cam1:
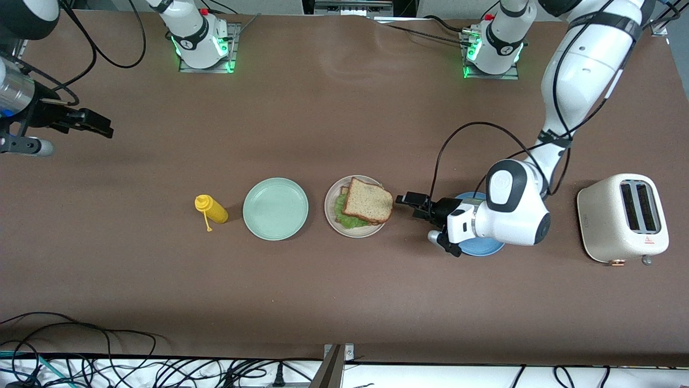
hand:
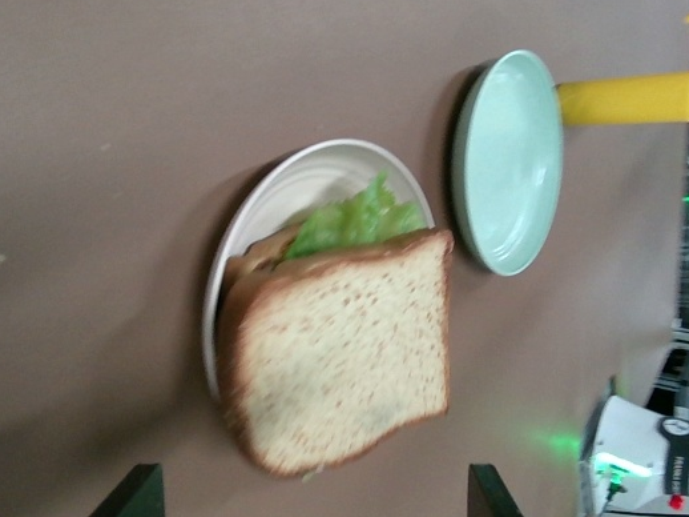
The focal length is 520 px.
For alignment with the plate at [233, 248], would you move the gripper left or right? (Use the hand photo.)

left

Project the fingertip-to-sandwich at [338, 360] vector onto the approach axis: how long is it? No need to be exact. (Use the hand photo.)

~11 cm

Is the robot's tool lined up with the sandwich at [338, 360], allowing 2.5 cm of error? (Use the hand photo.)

yes

